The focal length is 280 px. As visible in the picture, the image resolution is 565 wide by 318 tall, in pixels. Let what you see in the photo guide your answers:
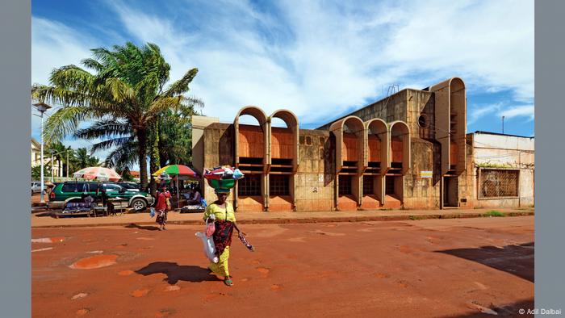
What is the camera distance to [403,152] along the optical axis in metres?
18.6

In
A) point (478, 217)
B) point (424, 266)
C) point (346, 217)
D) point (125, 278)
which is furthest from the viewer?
point (478, 217)

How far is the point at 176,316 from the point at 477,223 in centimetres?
1459

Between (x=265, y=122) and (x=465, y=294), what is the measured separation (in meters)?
12.1

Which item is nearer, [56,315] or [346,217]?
[56,315]

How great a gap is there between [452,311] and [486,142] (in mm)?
22391

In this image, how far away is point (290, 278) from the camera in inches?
210

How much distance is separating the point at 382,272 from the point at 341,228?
5536mm

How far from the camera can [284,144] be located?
1616 cm

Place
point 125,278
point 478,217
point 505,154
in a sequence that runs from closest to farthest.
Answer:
point 125,278, point 478,217, point 505,154

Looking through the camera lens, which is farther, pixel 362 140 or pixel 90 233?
pixel 362 140

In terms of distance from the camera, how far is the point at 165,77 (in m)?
16.7

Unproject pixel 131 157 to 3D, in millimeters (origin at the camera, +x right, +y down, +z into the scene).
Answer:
(-12217, -98, 22609)

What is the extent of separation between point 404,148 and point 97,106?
18200mm

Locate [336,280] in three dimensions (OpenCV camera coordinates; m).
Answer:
(1.02, 2.28, 5.25)

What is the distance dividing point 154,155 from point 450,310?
651 inches

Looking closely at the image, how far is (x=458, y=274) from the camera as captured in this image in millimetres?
5758

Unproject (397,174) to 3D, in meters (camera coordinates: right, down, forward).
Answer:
(7.62, 1.04, 18.55)

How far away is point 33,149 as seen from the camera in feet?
185

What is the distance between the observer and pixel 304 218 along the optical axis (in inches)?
520

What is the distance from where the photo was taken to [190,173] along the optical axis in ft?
48.9

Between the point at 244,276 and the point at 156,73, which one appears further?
the point at 156,73

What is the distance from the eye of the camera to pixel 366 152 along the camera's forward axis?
17.1 meters
